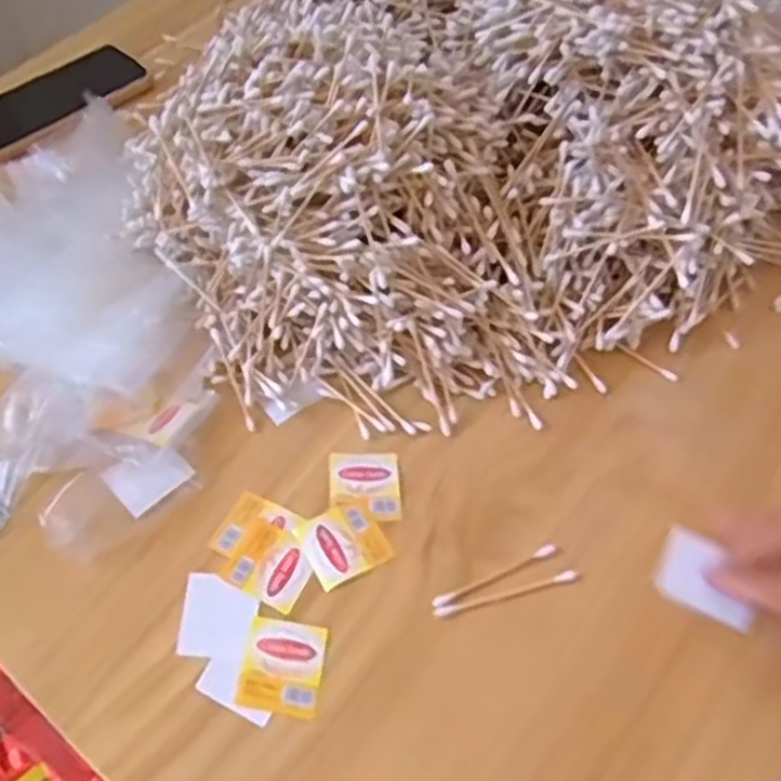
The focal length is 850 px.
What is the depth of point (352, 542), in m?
0.454
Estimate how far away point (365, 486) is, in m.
0.476
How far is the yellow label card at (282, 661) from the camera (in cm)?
41.5
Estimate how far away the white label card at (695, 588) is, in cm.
43.1
